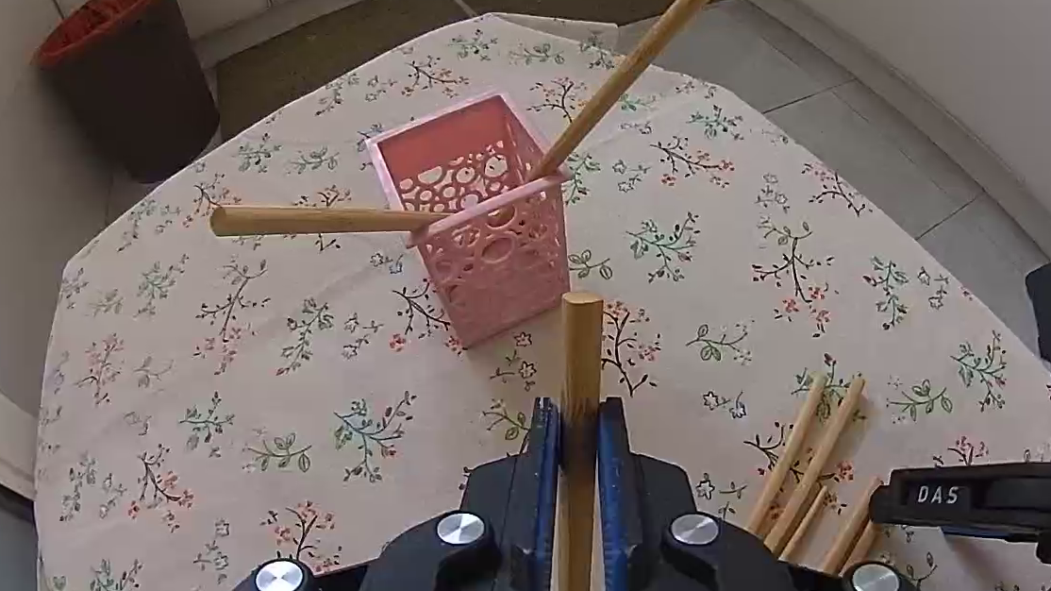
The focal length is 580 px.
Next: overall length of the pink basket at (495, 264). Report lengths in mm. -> Roughly 120 millimetres
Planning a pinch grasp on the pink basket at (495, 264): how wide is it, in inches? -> Roughly 2.8 inches
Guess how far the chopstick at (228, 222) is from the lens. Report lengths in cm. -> Roughly 13.9 centimetres
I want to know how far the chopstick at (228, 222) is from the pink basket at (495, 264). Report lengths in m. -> Roughly 0.145 metres
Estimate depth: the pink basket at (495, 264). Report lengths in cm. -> Roughly 27.2 centimetres
